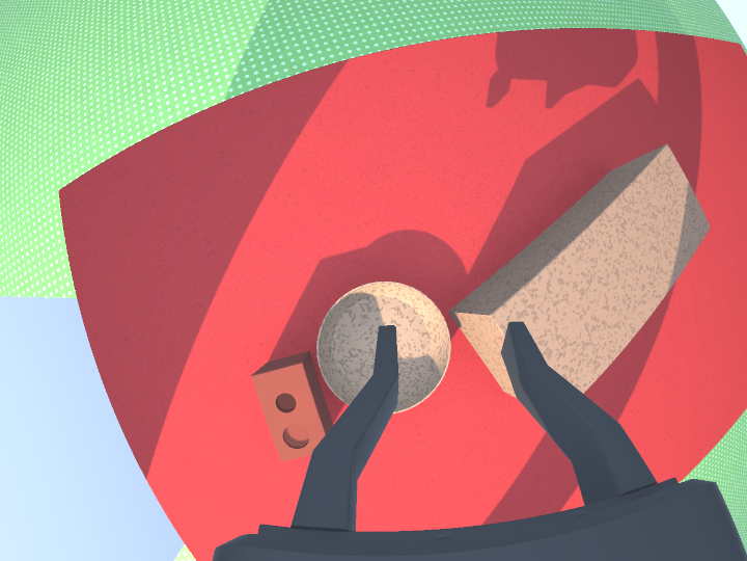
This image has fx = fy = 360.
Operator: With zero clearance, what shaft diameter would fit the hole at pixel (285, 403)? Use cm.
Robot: approx. 1.4cm
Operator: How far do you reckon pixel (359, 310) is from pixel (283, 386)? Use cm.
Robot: approx. 8.7cm
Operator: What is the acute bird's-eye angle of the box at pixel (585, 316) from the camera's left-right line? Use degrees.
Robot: approx. 37°
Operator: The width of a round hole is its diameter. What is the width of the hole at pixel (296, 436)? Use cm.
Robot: approx. 1.8cm
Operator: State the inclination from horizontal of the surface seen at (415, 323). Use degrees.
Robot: approx. 0°
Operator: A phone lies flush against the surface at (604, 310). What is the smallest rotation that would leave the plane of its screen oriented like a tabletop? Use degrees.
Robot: approx. 0°
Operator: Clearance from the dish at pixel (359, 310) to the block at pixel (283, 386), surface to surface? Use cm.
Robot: approx. 0.7cm
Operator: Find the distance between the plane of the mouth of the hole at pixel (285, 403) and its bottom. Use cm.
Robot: approx. 0.7cm
